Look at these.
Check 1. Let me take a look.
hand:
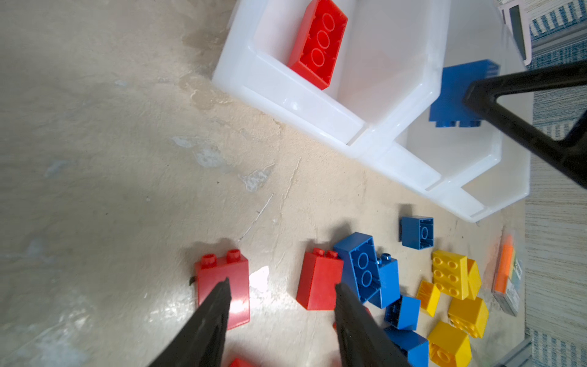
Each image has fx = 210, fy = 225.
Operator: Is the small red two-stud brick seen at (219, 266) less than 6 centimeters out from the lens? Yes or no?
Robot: No
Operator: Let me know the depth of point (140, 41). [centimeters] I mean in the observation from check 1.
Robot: Roughly 12.3 centimeters from the viewpoint.
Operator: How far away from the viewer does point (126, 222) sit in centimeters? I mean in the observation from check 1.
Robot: It's roughly 11.7 centimeters from the lens.
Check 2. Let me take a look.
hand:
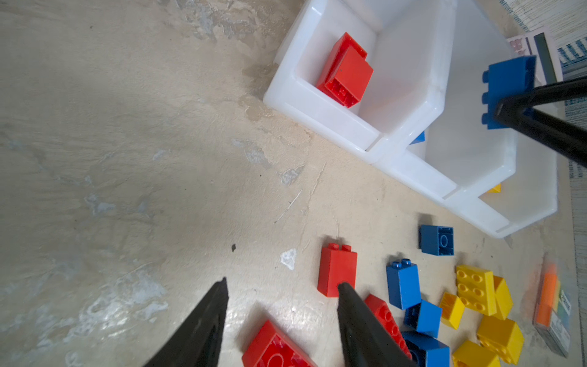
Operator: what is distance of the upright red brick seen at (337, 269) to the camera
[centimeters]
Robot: It's roughly 19.0 centimeters from the lens.
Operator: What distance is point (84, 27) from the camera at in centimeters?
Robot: It's 14.4 centimeters away.
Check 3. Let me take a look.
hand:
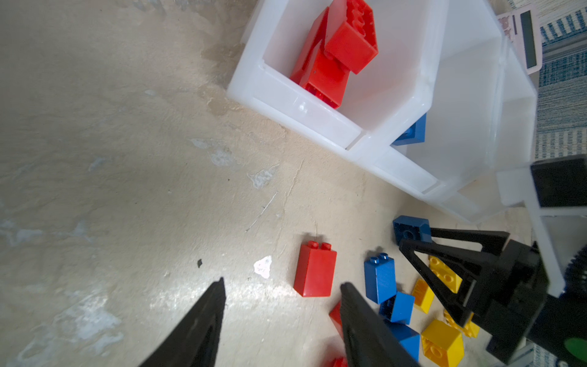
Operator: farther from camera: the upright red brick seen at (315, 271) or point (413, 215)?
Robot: Point (413, 215) is deeper.
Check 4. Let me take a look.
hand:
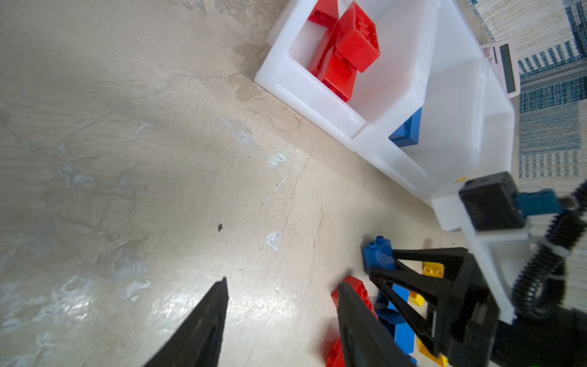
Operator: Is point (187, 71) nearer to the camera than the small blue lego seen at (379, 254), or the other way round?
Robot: Point (187, 71), I think.
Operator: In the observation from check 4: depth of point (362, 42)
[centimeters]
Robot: 16.4 centimeters or so.
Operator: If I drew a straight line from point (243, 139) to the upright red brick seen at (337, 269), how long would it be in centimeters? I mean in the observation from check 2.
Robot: I get 14.0 centimeters.
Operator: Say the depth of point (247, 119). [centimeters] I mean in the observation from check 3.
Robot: 17.0 centimeters.
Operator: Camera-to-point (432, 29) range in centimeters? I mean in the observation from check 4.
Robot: It's 19.8 centimeters away.
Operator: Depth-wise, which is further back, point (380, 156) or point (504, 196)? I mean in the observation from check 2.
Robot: Point (504, 196) is farther.
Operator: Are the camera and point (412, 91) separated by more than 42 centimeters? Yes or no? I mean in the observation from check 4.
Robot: No
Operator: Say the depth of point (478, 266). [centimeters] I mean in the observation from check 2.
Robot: Roughly 30.9 centimeters.
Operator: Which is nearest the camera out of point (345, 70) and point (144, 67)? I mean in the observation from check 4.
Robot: Point (144, 67), by the look of it.
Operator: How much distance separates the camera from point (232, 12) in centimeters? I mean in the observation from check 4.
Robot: I'd estimate 18.3 centimeters.
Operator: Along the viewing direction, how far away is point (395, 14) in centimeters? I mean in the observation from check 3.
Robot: Estimated at 18.2 centimeters.
